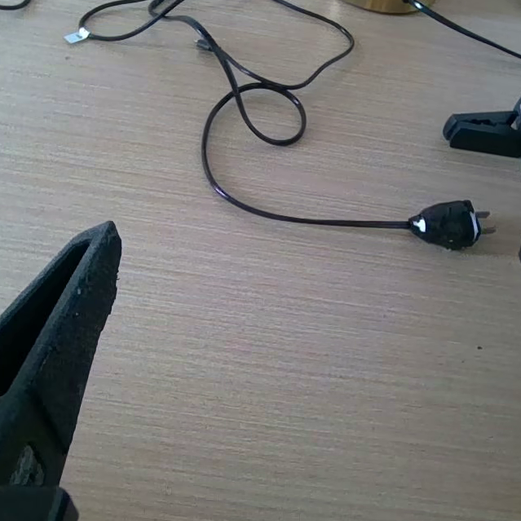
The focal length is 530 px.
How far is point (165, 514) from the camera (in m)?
0.257
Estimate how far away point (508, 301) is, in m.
0.353
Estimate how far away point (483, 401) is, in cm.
31.1
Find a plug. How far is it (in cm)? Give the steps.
Pixel: (446, 223)
Edge pixels: (444, 203), (457, 248)
Size in the image = √((457 − 444)² + (248 − 203)²) = 47 px
Physical size ≈ 3.3 cm
Distance from the camera = focal length × physical size / size in the image = 530 × 3.3 / 47 = 37.2 cm
